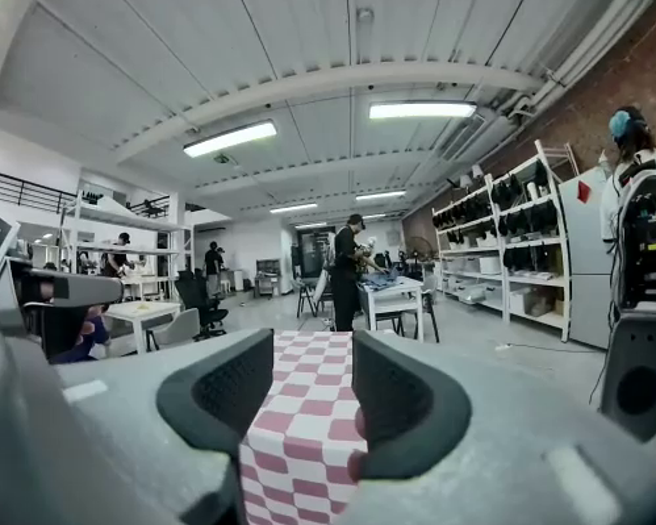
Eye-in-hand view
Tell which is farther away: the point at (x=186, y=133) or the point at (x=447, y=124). the point at (x=447, y=124)
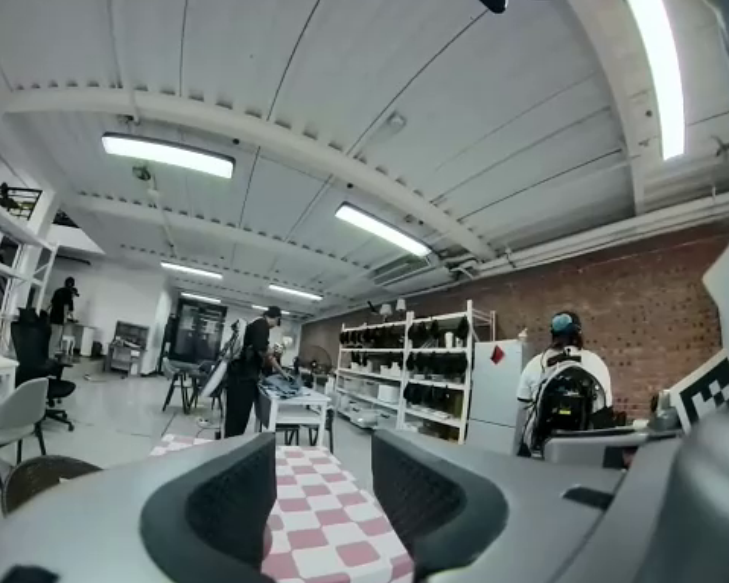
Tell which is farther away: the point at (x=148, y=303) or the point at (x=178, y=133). the point at (x=148, y=303)
